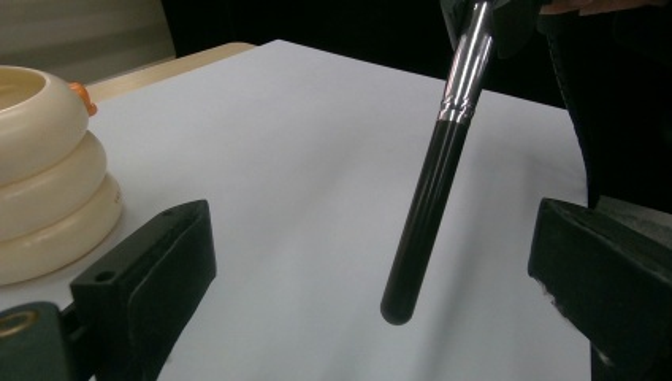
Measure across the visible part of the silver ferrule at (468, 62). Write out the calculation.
Actual size ≈ 1.1 cm
Endpoints: (453, 58), (484, 66)
Size in pixels = sqrt((484 - 453)^2 + (66 - 58)^2) = 32 px
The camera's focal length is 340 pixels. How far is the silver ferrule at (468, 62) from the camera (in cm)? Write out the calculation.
Distance = focal length * actual size / size in pixels = 340 * 1.1 / 32 = 11.7 cm
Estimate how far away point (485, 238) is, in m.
0.259
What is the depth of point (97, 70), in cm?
141.6
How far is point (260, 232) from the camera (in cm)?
24.8
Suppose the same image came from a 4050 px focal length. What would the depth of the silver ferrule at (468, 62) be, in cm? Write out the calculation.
Distance = focal length * actual size / size in pixels = 4050 * 1.1 / 32 = 139.2 cm
